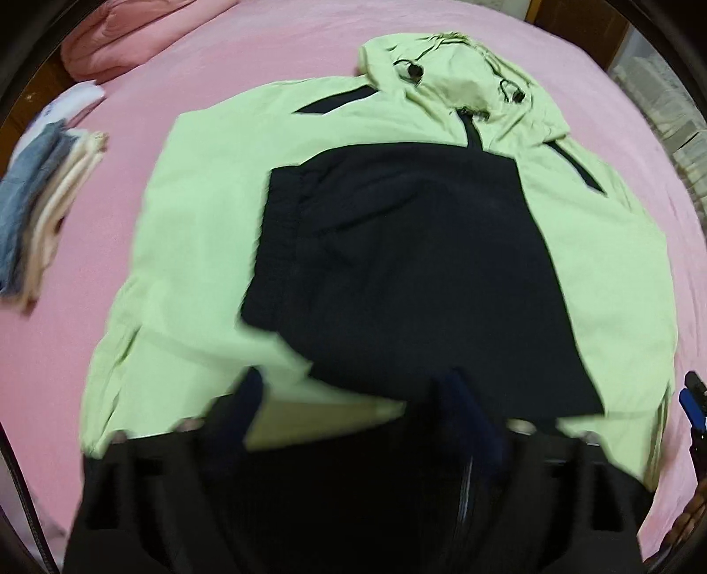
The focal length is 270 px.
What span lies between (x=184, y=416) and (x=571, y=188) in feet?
1.094

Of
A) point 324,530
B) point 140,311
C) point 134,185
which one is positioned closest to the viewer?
point 324,530

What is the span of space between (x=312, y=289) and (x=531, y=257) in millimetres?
137

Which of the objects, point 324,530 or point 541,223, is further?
point 541,223

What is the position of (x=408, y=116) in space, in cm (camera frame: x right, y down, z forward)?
(4.6, -14.7, 18.2)

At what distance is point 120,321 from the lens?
13.4 centimetres

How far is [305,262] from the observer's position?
0.474 feet

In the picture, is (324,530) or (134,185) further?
(134,185)

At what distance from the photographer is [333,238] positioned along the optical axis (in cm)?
14.8

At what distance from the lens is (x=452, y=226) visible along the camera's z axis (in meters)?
0.151

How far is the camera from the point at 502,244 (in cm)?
14.8

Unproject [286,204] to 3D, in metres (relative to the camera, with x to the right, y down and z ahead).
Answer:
(-0.039, -0.057, 0.155)

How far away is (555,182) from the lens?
0.555ft

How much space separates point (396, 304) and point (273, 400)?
7.9cm

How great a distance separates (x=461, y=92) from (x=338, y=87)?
122mm

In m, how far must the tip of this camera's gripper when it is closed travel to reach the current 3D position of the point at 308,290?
0.046

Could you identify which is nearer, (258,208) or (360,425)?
(360,425)

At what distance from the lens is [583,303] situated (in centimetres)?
13.8

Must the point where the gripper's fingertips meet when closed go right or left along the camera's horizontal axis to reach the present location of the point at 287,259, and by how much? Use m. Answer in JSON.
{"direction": "left", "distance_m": 0.034}

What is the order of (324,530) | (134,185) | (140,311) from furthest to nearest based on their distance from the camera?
(134,185), (140,311), (324,530)

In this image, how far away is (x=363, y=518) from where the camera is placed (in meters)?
0.104

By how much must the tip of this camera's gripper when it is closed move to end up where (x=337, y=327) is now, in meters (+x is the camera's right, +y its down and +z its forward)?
(-0.007, -0.021, 0.004)

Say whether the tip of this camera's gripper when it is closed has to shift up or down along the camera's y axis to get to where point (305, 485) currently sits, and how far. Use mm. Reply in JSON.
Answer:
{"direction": "down", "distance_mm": 57}

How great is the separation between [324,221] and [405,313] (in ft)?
0.224

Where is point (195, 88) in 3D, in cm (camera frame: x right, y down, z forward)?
(-20.0, -27.1, 22.8)

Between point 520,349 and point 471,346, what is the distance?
3.2cm

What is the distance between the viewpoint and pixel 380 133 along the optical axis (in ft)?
0.574
